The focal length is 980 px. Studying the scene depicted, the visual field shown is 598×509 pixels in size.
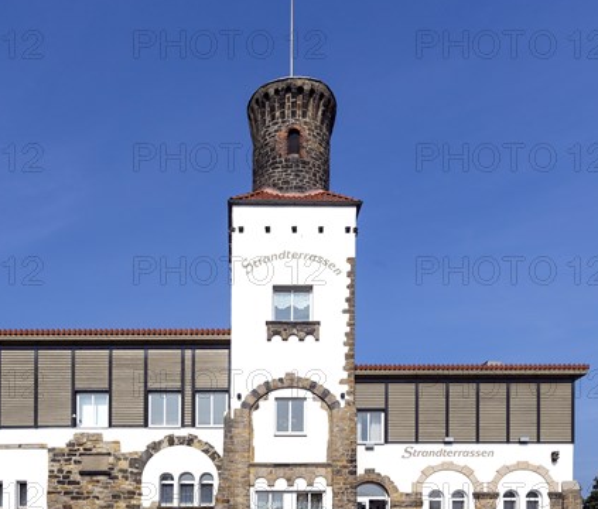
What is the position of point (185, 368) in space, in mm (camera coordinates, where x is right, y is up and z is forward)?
(-4173, -4198, 35847)

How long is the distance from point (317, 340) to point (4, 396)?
39.3 ft

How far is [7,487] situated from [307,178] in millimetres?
15383

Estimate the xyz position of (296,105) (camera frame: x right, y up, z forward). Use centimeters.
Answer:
(-10, 525, 3450)

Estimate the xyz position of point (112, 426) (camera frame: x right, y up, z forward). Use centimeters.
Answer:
(-681, -626, 3532)

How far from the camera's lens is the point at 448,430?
37794 millimetres

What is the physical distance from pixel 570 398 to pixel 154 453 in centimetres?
1616

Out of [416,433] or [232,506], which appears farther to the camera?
[416,433]

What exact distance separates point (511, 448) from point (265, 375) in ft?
37.7

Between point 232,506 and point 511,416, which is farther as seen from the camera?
point 511,416

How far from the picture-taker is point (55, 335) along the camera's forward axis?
116ft

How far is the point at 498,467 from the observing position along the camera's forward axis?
3757 centimetres

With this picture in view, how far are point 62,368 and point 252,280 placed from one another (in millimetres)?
8586

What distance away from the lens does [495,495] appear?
3723 cm

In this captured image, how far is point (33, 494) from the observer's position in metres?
34.7

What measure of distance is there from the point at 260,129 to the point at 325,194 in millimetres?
3726

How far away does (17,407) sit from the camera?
35239mm

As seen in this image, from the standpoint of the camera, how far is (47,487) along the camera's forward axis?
114ft

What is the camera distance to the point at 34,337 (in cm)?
3547

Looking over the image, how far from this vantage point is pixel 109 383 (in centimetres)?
3566
